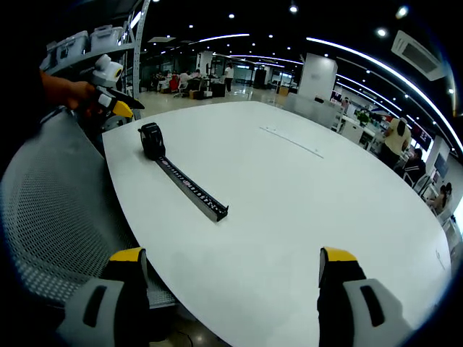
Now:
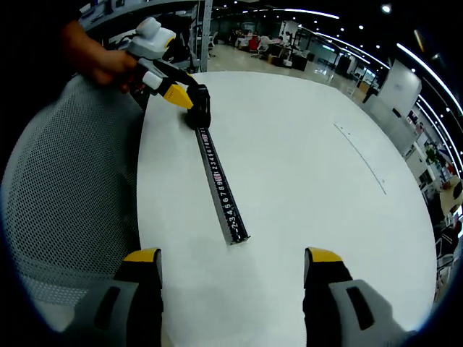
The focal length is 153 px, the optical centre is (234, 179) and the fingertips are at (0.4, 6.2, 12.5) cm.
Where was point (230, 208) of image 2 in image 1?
[205, 197]
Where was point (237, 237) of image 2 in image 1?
[220, 213]
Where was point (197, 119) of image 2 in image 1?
[156, 150]
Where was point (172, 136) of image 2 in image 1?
[138, 169]
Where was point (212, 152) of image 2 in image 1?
[175, 169]
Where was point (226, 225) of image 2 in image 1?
[206, 208]
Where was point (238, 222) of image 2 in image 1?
[215, 203]
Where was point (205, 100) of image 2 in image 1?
[158, 134]
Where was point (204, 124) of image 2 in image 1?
[161, 154]
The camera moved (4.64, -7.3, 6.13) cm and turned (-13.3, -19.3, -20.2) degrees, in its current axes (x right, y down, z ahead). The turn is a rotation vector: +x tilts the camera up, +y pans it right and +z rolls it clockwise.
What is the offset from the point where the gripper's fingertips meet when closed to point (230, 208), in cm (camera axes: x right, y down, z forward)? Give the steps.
Same point in image 1: (205, 197)
Lens distortion: small
Without the rotation = (205, 197) rotated by (13.3, 19.3, 20.2) degrees = (258, 160)
Disparity in y = 160 - 208 = -48 px
Pixels from centre = 160 - 179 = -19 px
Depth = (focal length * move down - pixels from centre * move ahead) / disparity = (153 * (-7.3) - (-19) * 6.13) / (-48) = (-1116.9 - (-116.47)) / (-48) = -1000.43 / (-48) = 20.8 cm
Right of the camera ~ -0.5 cm
Down from the camera ~ 4.1 cm
Offset = (right, down, depth) - fingertips = (-0.5, 4.1, 20.8) - (0.4, 6.2, 12.5) = (-0.9, -2.1, 8.3) cm
Between the fingers? no
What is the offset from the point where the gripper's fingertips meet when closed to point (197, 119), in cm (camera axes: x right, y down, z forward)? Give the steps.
Same point in image 1: (156, 150)
Lens distortion: too large to triangulate
Estimated depth ~ 28.9 cm
Right of the camera ~ -7.4 cm
Down from the camera ~ -12.1 cm
Offset = (right, down, depth) - fingertips = (-7.4, -12.1, 28.9) - (0.4, 6.2, 12.5) = (-7.8, -18.3, 16.4) cm
Between the fingers? no
